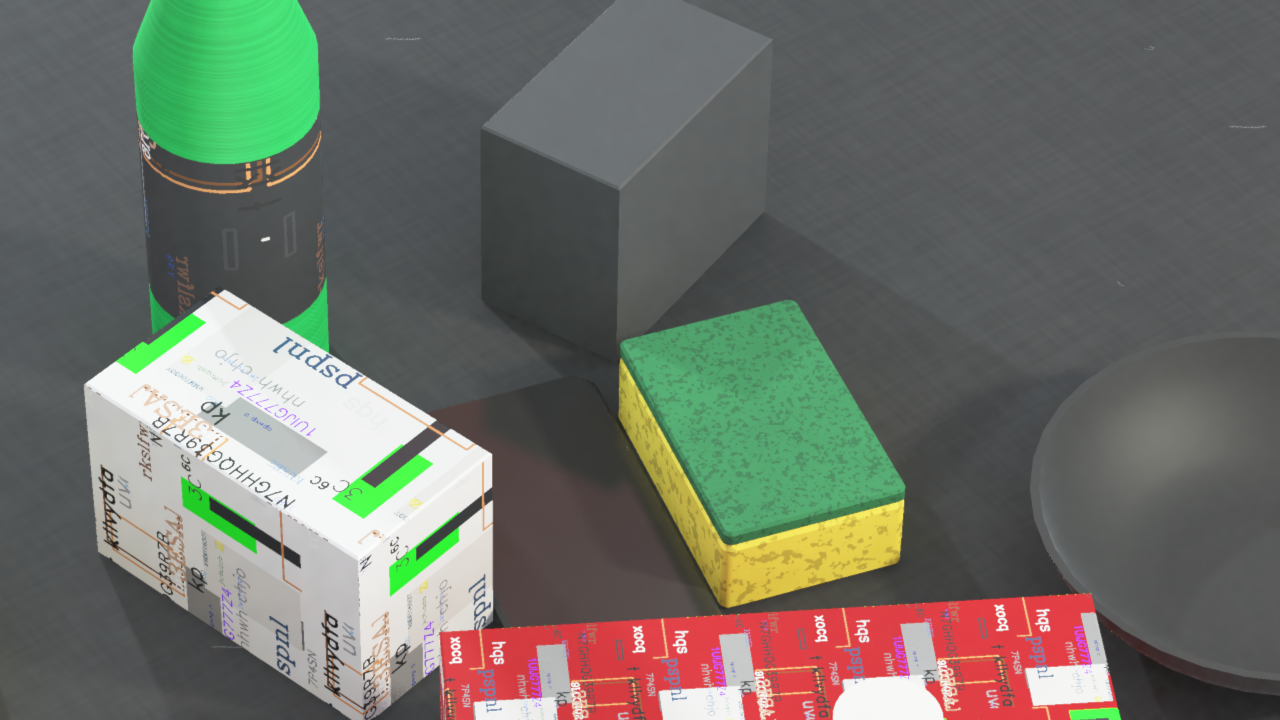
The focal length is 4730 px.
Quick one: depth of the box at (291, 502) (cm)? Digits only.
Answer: 147
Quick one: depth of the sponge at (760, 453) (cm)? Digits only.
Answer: 155
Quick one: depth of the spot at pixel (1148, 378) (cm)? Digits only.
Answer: 159
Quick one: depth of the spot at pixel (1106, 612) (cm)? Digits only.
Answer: 150
